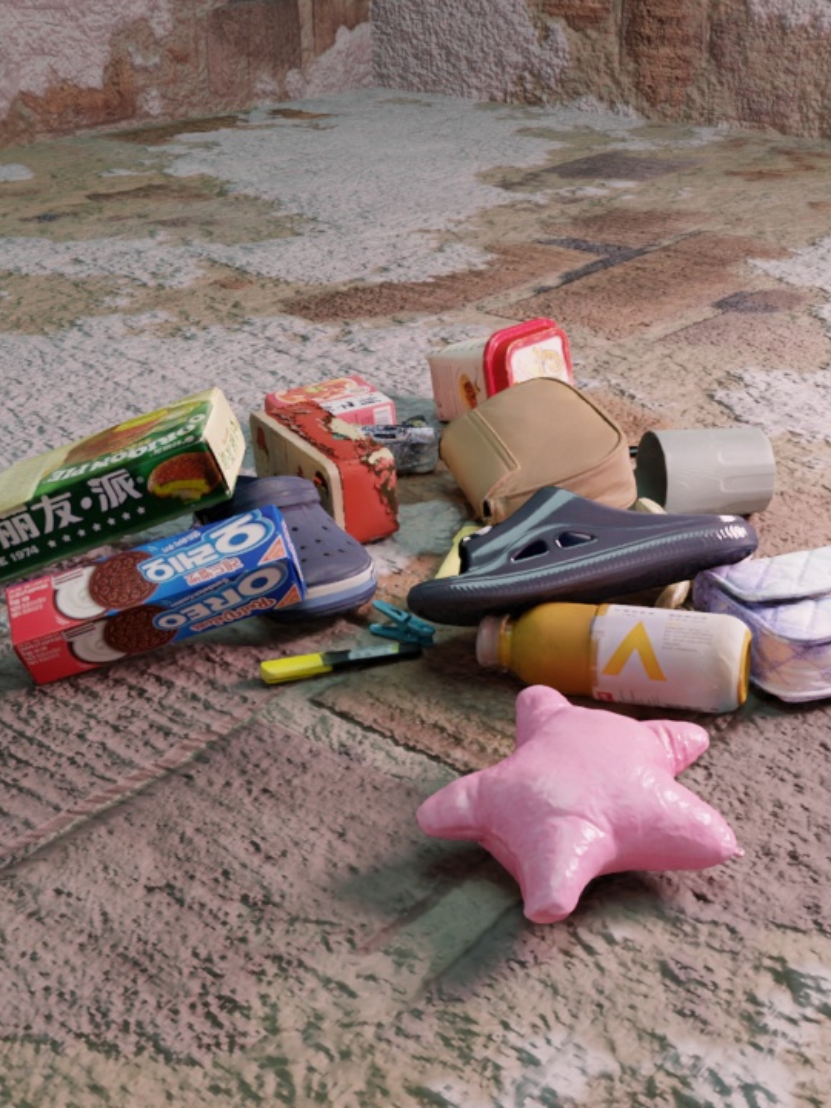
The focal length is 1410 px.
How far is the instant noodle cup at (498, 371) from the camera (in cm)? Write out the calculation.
Endpoints: (432, 388), (570, 344)
Real span ~ 15.0 cm
Span in pixels = sqrt((570 - 432)**2 + (388 - 344)**2) = 145 px
Distance = focal length * real span / span in pixels = 1410 * 15.0 / 145 = 145.9 cm
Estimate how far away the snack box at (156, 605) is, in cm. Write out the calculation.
Endpoints: (11, 641), (296, 550)
Real span ~ 21.6 cm
Span in pixels = sqrt((296 - 11)**2 + (641 - 550)**2) = 299 px
Distance = focal length * real span / span in pixels = 1410 * 21.6 / 299 = 101.9 cm
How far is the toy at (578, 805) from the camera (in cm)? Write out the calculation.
Endpoints: (415, 817), (723, 817)
Real span ~ 18.0 cm
Span in pixels = 723 - 415 = 308 px
Distance = focal length * real span / span in pixels = 1410 * 18.0 / 308 = 82.4 cm
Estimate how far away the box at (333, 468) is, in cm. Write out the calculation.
Endpoints: (251, 414), (398, 513)
Real span ~ 15.8 cm
Span in pixels = sqrt((398 - 251)**2 + (513 - 414)**2) = 177 px
Distance = focal length * real span / span in pixels = 1410 * 15.8 / 177 = 125.9 cm
